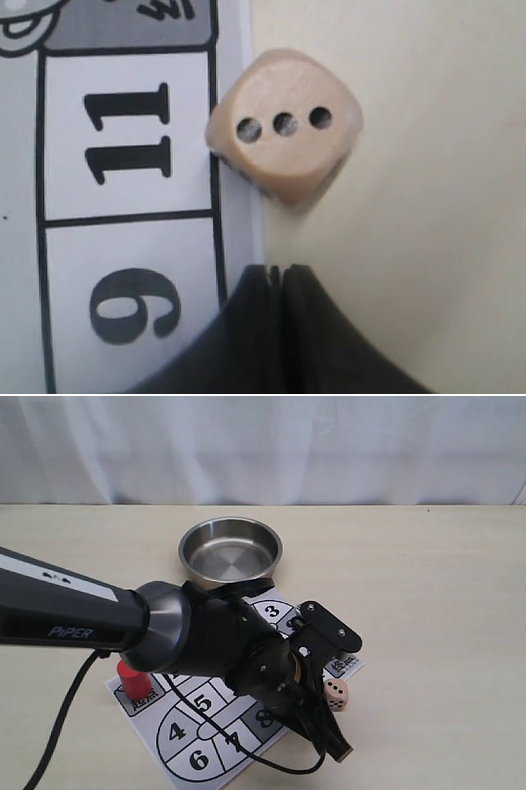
The point at (302, 210) appears at a camera distance of 137 mm.
The die at (284, 122) lies at a distance from the point at (56, 97) of about 66 mm.
The estimated depth of the point at (354, 374) from the camera is 72 mm.
